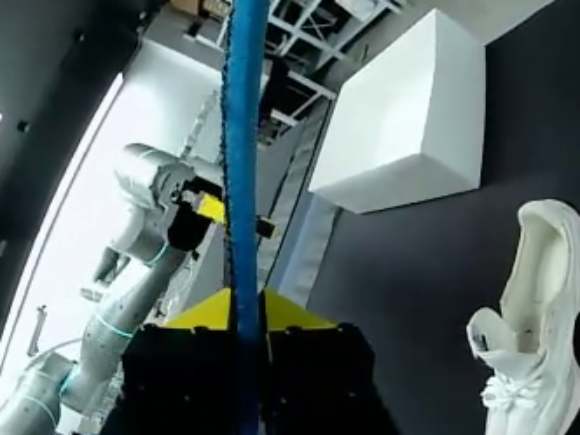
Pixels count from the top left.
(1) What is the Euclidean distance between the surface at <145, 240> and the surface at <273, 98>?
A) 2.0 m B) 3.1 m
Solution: B)
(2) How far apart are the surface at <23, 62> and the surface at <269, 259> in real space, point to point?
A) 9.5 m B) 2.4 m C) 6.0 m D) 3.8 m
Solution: D)
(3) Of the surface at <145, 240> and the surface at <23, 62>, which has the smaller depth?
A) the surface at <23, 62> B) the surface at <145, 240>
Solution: B)
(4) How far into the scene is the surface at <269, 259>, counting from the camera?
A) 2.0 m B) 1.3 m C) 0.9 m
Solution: B)
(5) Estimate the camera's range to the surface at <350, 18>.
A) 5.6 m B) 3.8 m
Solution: B)
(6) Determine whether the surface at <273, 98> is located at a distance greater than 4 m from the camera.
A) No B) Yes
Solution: A)
